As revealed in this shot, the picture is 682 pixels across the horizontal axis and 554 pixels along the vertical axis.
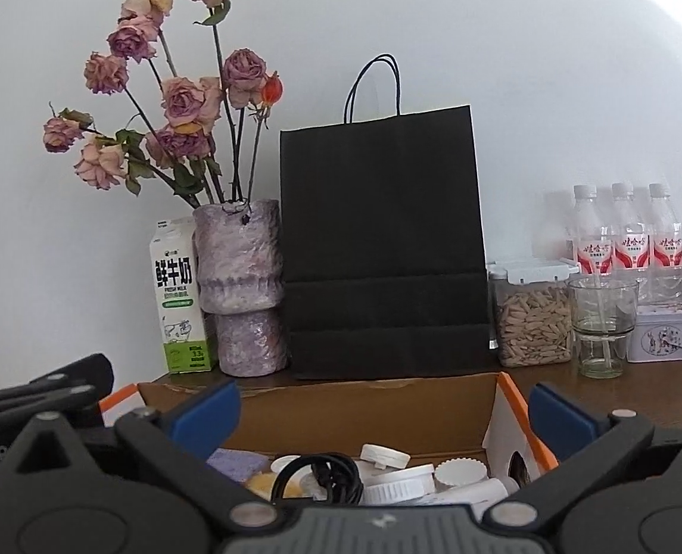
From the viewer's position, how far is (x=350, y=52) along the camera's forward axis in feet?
2.00

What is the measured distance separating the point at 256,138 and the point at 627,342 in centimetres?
55.6

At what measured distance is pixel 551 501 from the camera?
56 millimetres

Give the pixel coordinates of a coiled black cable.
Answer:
[320,474]

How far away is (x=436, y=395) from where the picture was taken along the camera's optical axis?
1.070ft

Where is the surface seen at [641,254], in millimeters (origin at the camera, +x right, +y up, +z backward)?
(408, 32, -504)

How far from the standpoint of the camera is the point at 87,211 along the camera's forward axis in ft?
2.52

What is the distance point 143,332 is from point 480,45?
74.8cm

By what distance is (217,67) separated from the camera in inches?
26.12

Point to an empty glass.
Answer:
(603, 326)

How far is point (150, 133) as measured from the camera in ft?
1.97

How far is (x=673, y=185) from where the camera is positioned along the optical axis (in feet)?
1.70

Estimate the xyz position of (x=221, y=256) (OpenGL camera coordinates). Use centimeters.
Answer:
(-15.9, 2.7, -57.2)

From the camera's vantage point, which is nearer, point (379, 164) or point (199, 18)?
point (379, 164)

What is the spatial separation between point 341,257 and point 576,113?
398 millimetres

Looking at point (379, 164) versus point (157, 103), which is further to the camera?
point (157, 103)

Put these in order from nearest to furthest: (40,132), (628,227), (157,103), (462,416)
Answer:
(462,416) < (628,227) < (157,103) < (40,132)

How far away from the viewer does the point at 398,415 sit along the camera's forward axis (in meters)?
0.33

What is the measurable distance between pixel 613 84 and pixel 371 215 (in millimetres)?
420

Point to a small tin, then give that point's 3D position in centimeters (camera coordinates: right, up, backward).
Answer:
(660,338), at (38.5, -7.6, -43.1)
